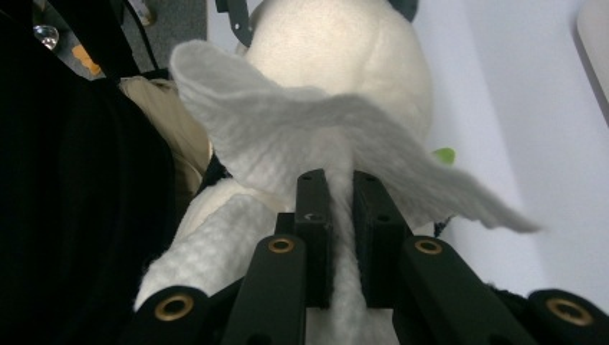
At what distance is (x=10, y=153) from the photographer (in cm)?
24.0

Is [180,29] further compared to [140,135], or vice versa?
[180,29]

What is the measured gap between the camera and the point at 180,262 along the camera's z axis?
88 millimetres

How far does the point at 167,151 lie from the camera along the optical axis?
36.9 centimetres

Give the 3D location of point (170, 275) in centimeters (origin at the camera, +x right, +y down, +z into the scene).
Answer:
(-3.6, 2.8, 8.4)

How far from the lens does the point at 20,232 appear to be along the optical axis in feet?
0.78

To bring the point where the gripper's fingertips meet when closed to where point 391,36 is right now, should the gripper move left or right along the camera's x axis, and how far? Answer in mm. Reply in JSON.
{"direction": "right", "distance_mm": 30}

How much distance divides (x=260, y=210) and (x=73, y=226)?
232mm

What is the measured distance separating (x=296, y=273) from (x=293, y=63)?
99mm

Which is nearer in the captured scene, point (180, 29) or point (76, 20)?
point (76, 20)

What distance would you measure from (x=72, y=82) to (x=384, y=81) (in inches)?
13.19

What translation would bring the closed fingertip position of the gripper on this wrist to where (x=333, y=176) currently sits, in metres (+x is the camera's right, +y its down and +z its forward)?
(0.002, -0.005, 0.007)

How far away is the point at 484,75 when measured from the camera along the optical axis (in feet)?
0.88

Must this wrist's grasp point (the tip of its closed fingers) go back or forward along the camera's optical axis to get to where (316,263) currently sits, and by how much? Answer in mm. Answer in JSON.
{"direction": "back", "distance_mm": 34}

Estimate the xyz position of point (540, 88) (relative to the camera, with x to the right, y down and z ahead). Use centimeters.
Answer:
(19.9, -7.1, 26.1)

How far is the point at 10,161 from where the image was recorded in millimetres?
239

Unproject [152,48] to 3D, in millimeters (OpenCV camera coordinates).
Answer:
(-550, -452, 1128)

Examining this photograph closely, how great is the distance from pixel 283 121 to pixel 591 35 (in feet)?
0.96

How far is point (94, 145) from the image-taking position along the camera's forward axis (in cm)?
29.7

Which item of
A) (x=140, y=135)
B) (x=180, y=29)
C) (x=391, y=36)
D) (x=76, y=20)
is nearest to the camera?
(x=391, y=36)

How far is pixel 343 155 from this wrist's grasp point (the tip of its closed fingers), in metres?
0.02

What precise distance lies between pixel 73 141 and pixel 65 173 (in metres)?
0.03

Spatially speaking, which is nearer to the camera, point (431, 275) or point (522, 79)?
point (431, 275)

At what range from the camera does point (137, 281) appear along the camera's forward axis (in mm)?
307

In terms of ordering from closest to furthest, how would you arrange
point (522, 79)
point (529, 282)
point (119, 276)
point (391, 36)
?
point (391, 36) < point (529, 282) < point (522, 79) < point (119, 276)

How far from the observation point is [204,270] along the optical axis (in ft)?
0.29

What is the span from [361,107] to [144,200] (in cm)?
28.5
